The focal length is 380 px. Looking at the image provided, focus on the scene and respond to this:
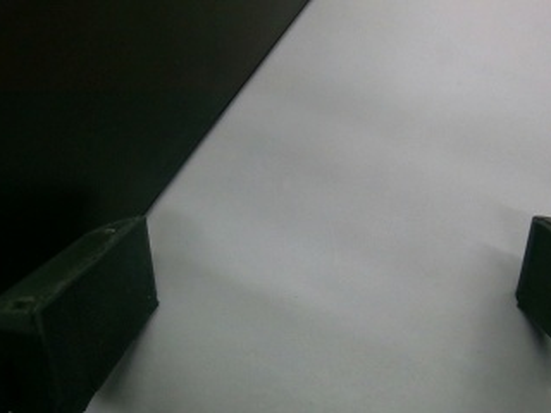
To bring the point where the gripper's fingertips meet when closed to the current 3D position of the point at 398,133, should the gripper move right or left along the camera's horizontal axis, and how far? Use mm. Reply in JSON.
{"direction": "right", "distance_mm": 30}

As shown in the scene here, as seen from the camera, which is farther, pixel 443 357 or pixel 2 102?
pixel 443 357

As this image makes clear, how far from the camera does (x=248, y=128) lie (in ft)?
0.490

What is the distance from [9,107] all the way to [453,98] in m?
0.146

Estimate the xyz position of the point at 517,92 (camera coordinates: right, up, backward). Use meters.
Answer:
(0.100, 0.047, -0.147)

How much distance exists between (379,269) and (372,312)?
0.014 m

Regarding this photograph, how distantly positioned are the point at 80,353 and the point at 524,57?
0.190 m

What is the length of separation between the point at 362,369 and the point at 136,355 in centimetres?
6.3

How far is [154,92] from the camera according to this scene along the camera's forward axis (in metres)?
0.114

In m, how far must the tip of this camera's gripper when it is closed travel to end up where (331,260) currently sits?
0.017

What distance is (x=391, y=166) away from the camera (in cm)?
13.7

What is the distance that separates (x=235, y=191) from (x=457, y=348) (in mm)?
89

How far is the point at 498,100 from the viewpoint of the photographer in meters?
0.145

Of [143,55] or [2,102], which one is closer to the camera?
[2,102]

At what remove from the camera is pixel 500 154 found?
0.135 metres

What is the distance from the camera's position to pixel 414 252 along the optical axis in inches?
4.79

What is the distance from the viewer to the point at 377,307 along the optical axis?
0.378 ft

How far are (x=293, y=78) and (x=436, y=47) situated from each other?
0.066 meters

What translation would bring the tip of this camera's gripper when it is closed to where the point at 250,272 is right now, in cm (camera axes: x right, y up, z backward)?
(-2.5, -1.5, -1.3)

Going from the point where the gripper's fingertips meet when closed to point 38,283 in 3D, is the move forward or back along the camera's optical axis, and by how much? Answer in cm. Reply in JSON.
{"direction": "back", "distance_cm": 5.1}

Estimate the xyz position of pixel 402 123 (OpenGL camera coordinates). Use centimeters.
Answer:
(5.0, 3.3, -14.5)

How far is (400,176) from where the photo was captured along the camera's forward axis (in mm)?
134

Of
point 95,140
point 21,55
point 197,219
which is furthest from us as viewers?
point 197,219

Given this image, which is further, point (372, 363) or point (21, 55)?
point (372, 363)

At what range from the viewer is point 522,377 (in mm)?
102

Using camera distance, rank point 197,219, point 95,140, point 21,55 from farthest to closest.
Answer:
1. point 197,219
2. point 95,140
3. point 21,55

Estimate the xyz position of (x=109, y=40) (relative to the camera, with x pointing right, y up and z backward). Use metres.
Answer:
(-0.041, 0.041, -0.095)
